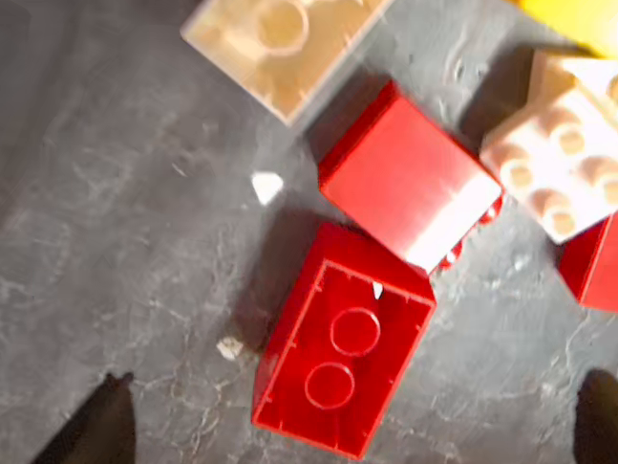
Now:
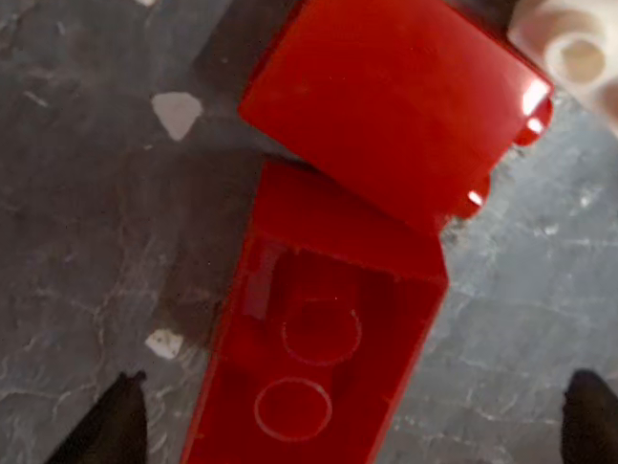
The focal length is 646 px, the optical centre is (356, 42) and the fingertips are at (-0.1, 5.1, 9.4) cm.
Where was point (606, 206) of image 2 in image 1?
[530, 270]
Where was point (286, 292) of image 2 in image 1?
[336, 303]
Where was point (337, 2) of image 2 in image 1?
[382, 128]
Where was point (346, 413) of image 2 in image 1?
[362, 392]
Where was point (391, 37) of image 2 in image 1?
[412, 151]
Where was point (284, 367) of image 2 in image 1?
[328, 355]
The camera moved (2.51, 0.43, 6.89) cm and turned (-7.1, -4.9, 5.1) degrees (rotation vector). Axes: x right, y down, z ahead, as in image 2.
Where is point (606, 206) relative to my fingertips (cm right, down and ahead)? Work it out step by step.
In image 1: (530, 270)
Lens distortion: small, but non-square pixels can throw off triangulation
Estimated depth ≈ 12.3 cm
Right of the camera ≈ 4.8 cm
Down from the camera ≈ 2.9 cm
Offset = (right, down, depth) - fingertips = (4.8, 2.9, 12.3) - (-0.1, 5.1, 9.4) = (4.9, -2.2, 2.9) cm
Is that point where the fingertips would close? no
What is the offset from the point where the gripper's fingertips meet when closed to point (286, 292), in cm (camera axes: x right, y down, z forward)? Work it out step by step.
In image 1: (336, 303)
Lens distortion: small
Corrected for the turn = (336, 303) rotated by (7.1, 4.9, -5.1) degrees = (410, 213)
Shift in x = 410 - 286 = 124 px
Pixels from centre = 410 - 356 = 54 px
Depth = (focal length · move right - pixels from centre · move ahead) / shift = (646 · 2.51 - 54 · 6.89) / 124 = (1621.46 - 372.06) / 124 = 1249.4 / 124 = 10.1 cm
Right of the camera ≈ -1.1 cm
Down from the camera ≈ 3.7 cm
Offset = (right, down, depth) - fingertips = (-1.1, 3.7, 10.1) - (-0.1, 5.1, 9.4) = (-1.0, -1.4, 0.7) cm
Is that point where the fingertips would close? maybe
